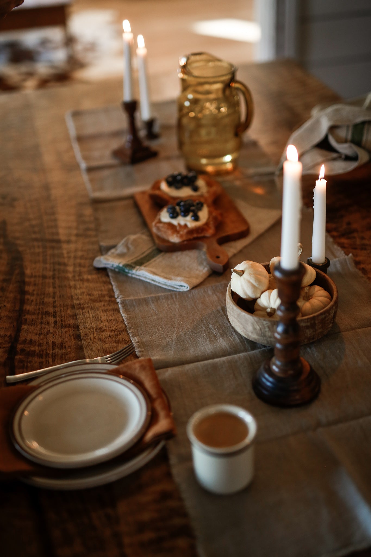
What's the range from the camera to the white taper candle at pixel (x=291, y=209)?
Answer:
98.2 cm
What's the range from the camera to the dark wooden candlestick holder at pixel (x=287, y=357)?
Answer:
108.4 cm
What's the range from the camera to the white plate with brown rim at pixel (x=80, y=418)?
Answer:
107.4 cm
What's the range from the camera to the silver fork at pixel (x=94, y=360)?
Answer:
117.8 cm
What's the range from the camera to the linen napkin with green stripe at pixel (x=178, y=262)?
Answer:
142.7 cm
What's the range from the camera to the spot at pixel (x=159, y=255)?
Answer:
145.0 cm
